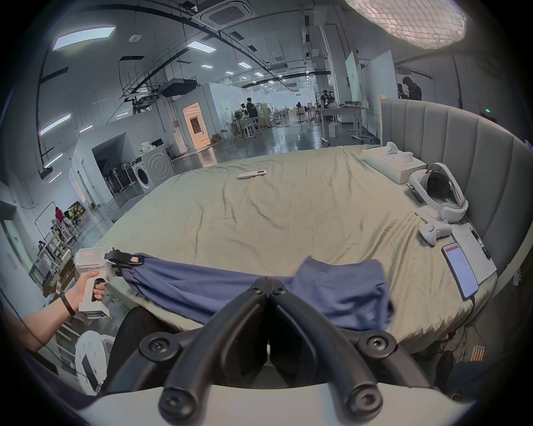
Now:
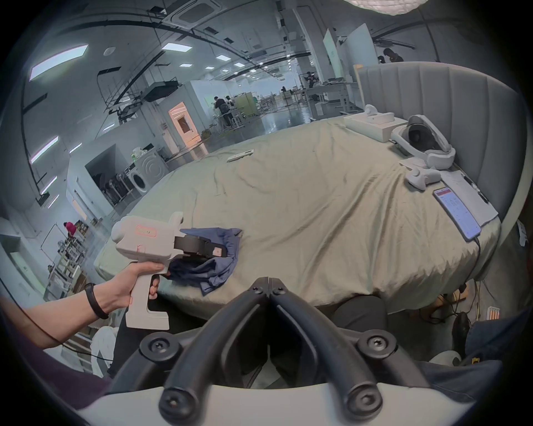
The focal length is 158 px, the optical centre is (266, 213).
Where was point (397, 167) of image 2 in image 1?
[412, 217]
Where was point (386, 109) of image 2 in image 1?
[404, 146]
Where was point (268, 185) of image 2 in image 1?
[281, 219]
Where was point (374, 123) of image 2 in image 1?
[393, 163]
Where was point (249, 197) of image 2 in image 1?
[260, 229]
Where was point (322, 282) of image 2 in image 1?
hidden
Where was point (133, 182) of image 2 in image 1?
[137, 176]
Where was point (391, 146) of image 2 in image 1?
[407, 189]
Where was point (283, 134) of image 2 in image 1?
[298, 158]
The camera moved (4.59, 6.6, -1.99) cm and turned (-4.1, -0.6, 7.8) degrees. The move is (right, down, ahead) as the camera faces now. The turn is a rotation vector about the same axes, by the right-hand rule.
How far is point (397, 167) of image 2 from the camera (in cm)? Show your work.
Match in image 1: (412, 217)
Lens distortion: too large to triangulate
Depth by eye ~ 35.9 cm
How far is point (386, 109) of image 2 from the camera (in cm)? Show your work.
Match in image 1: (404, 146)
Lens distortion: too large to triangulate
Depth by eye ~ 58.7 cm
